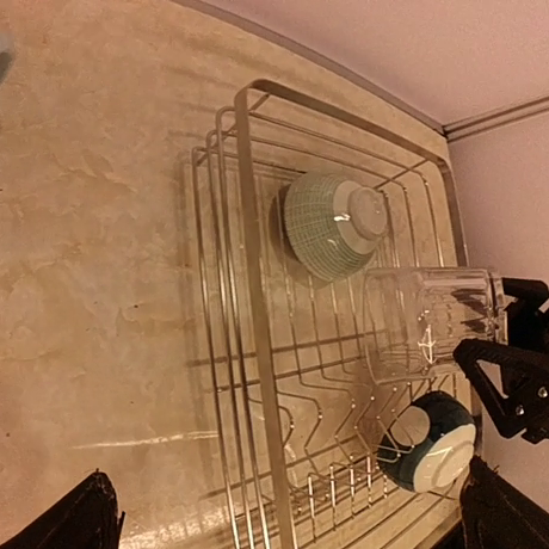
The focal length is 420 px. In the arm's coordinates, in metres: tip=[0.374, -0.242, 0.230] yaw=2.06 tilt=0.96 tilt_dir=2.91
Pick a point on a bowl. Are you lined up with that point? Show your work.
Bowl: pixel (335, 217)
Where the gripper would land if it went straight down: (64, 415)
Offset right in the picture ≈ 0.201 m
Offset up in the picture ≈ 0.164 m
Picture right, in the arm's axes = (cos(yaw), sin(yaw)) = (cos(2.06), sin(2.06)) = (-0.470, 0.883)
Picture up, in the arm's axes = (-sin(yaw), cos(yaw)) = (-0.883, -0.470)
Move = offset right × picture right + offset up × picture up = 0.201 × (-0.470, 0.883) + 0.164 × (-0.883, -0.470) = (-0.239, 0.100) m
New position = tip + move = (0.374, -0.242) + (-0.239, 0.100) = (0.135, -0.142) m
Length of the move = √((-0.239)² + 0.100²) = 0.259 m
Lined up (within 0.02 m)? 0.259 ≥ 0.02, so no
